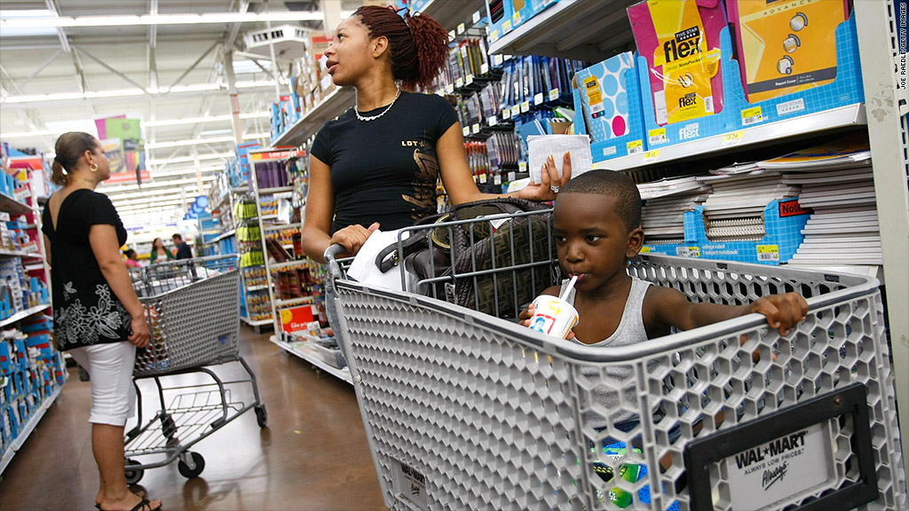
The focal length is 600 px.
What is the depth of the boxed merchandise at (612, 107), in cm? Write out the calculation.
Edges: (610, 57), (610, 159)
True size ≈ 31.5 cm
Apparent size = 159 - 57 = 102 px
Depth = focal length × true size / apparent size = 600 × 31.5 / 102 = 185.3 cm
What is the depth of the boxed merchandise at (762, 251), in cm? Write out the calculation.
Edges: (684, 219), (809, 219)
True size ≈ 30.7 cm
Apparent size = 809 - 684 = 125 px
Depth = focal length × true size / apparent size = 600 × 30.7 / 125 = 147.4 cm
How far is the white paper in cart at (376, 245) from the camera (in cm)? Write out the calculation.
Edges: (347, 275), (414, 275)
True size ≈ 14.9 cm
Apparent size = 414 - 347 = 67 px
Depth = focal length × true size / apparent size = 600 × 14.9 / 67 = 133.4 cm
